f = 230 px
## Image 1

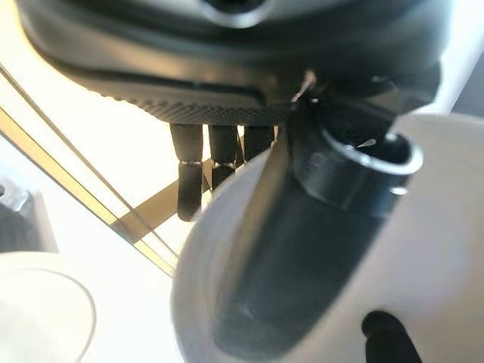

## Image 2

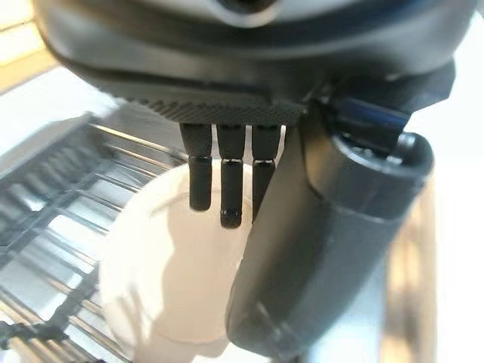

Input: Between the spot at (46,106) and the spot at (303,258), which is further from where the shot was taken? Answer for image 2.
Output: The farther one is the spot at (46,106).
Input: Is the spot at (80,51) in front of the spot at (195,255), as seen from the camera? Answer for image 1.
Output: yes
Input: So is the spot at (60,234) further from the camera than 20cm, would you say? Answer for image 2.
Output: yes
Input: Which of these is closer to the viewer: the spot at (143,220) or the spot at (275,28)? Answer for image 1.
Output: The nearer one is the spot at (275,28).
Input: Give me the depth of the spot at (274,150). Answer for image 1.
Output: About 6.5cm from the camera.
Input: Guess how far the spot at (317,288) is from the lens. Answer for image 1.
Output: 6.7cm, roughly.
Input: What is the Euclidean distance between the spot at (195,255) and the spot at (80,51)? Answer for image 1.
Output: 7.5cm or so.
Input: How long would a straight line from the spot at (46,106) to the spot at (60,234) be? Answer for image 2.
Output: Approximately 16.9cm.
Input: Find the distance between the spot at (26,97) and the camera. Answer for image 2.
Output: Maybe 31.0cm.
